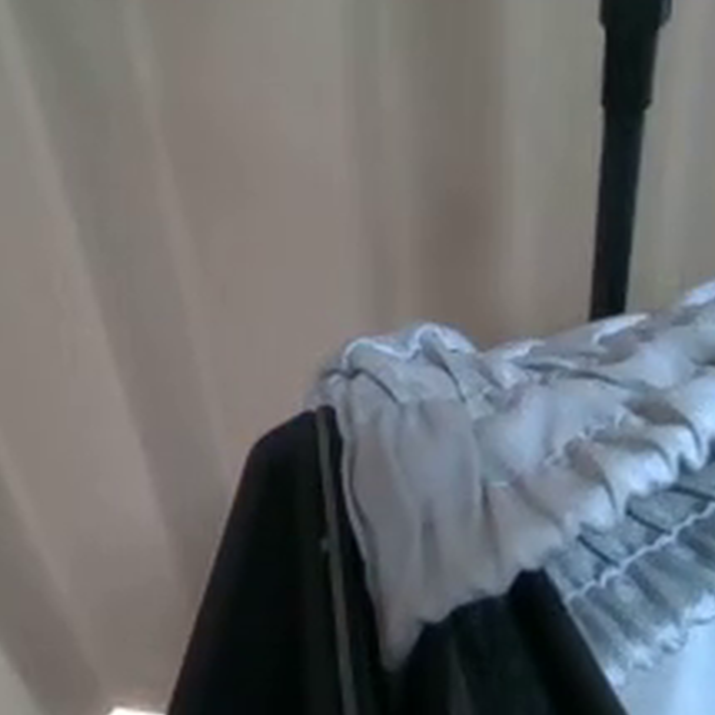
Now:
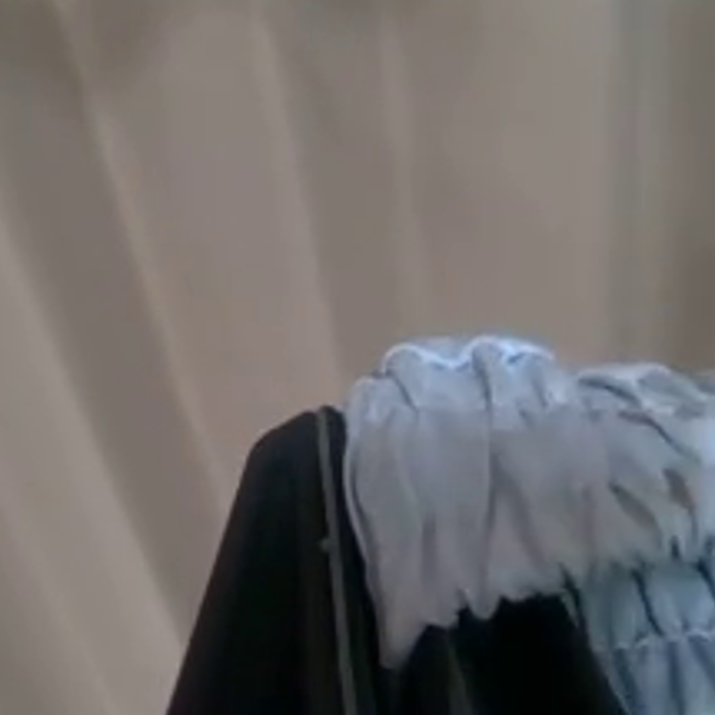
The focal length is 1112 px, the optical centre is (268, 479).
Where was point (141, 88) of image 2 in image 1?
out of view
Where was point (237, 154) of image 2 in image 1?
out of view
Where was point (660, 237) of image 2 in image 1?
[408, 179]
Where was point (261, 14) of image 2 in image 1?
out of view
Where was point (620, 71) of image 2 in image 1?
[357, 18]
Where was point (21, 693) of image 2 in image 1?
out of view
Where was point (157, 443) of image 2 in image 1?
out of view
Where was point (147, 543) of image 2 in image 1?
out of view
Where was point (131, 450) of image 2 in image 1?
out of view
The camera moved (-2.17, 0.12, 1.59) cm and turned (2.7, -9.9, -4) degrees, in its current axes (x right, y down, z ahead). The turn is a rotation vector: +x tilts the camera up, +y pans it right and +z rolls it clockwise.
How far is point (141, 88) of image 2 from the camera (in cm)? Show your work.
Same point in image 1: out of view, so can't triangulate
Estimated depth ≈ 68.5 cm
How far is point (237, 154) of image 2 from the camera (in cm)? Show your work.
Same point in image 1: out of view, so can't triangulate
Estimated depth ≈ 70.7 cm
